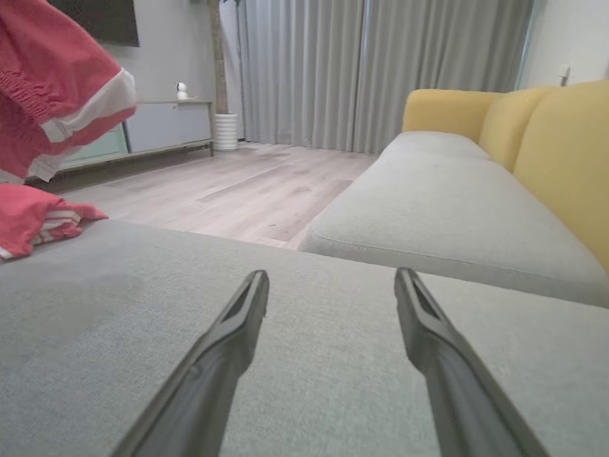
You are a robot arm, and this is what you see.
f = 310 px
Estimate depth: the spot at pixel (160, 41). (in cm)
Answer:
~279.5 cm
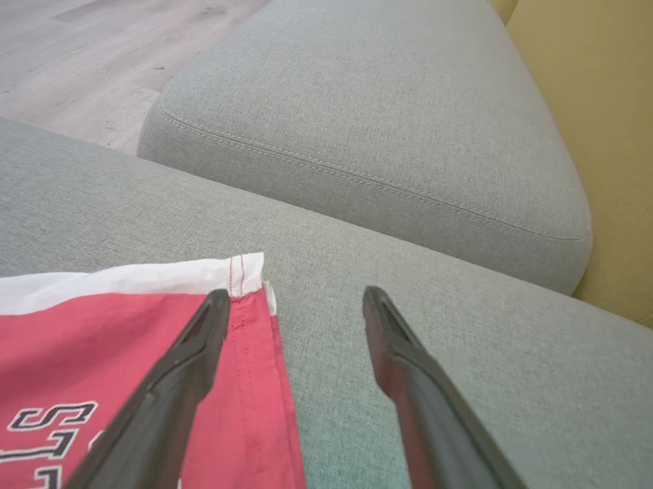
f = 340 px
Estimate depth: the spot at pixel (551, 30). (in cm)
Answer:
~78.4 cm
